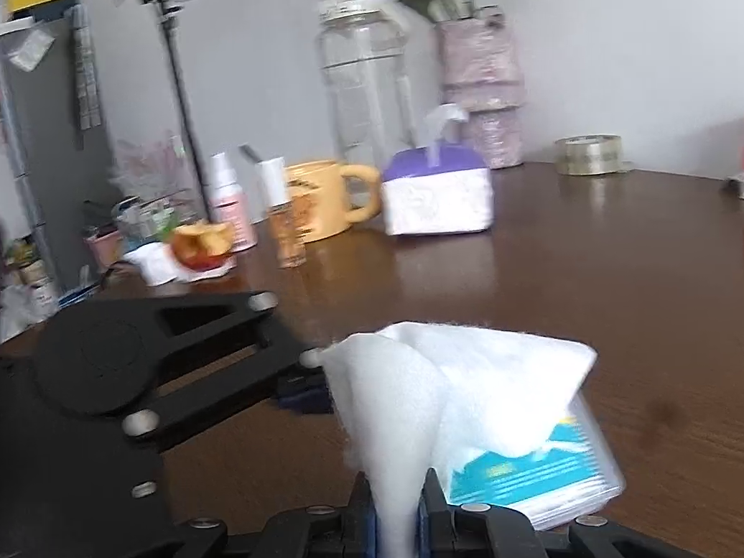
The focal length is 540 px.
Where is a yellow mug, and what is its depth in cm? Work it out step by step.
Position in the image: (322, 207)
Edges: (329, 160), (345, 230)
Span in pixels = √((345 − 329)² + (230 − 160)²) = 72 px
Actual span ≈ 7.5 cm
Distance = focal length × actual span ÷ span in pixels = 540 × 7.5 ÷ 72 = 56.2 cm
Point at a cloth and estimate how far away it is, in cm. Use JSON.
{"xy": [422, 396], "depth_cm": 12.7}
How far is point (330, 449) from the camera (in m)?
0.243
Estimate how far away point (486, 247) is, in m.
0.443
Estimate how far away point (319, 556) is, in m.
0.088
